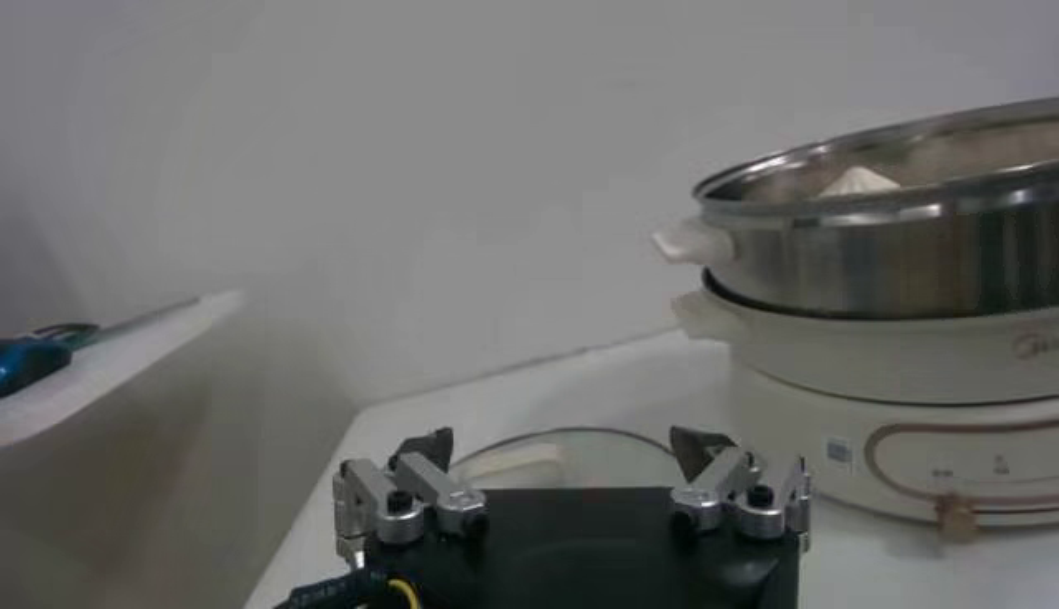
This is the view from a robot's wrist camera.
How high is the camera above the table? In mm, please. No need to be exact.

279

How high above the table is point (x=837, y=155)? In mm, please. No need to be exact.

205

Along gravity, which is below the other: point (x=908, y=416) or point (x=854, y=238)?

point (x=908, y=416)

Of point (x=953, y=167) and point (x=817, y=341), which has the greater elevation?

point (x=953, y=167)

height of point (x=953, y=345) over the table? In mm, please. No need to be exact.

127

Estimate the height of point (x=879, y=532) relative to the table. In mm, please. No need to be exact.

0

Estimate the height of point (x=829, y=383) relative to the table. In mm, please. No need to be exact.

100

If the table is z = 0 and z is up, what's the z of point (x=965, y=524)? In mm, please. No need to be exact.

22

